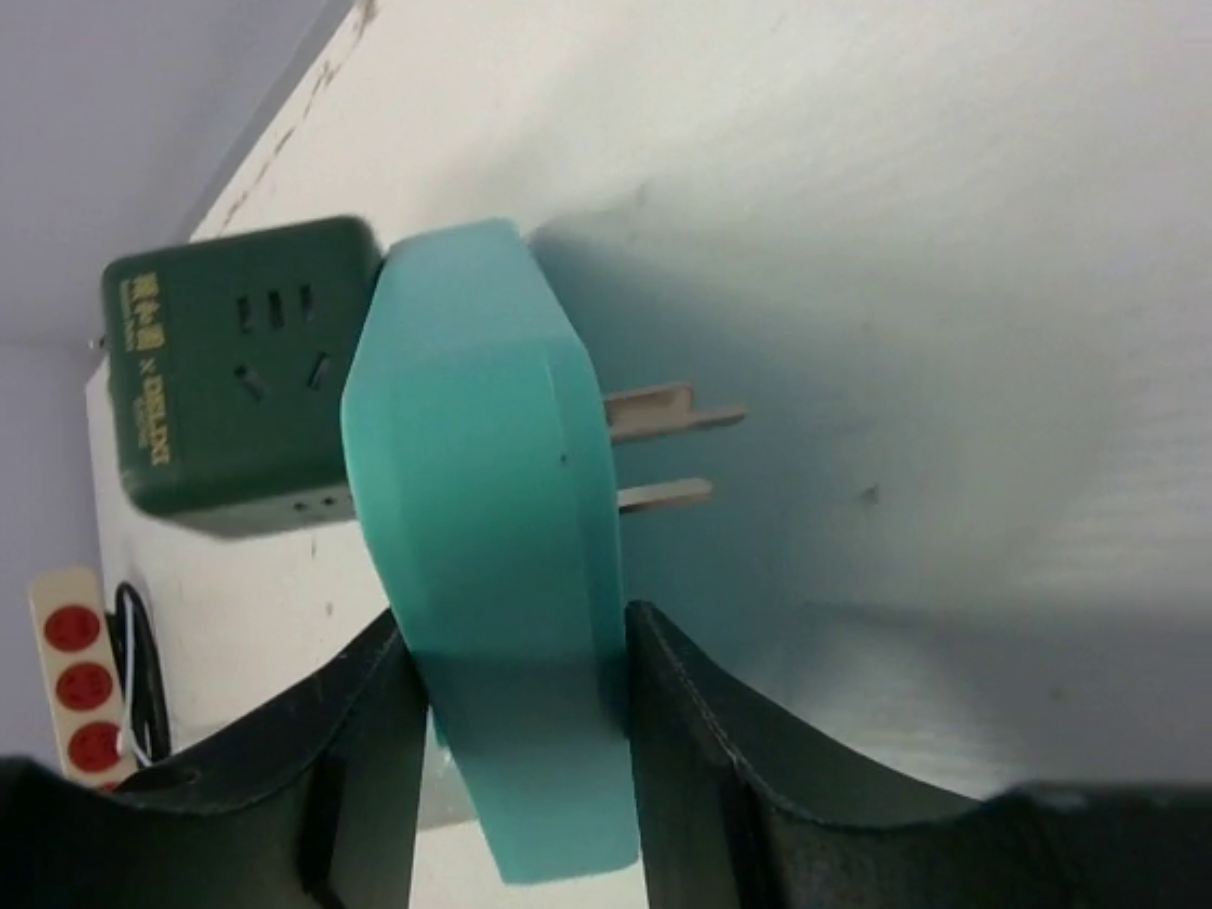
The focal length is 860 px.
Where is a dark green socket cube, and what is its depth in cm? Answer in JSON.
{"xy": [232, 332], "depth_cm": 16.1}
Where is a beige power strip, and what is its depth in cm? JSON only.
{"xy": [83, 697], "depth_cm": 60.7}
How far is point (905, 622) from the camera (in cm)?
13.9
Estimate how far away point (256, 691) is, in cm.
43.0
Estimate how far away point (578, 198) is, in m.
0.197
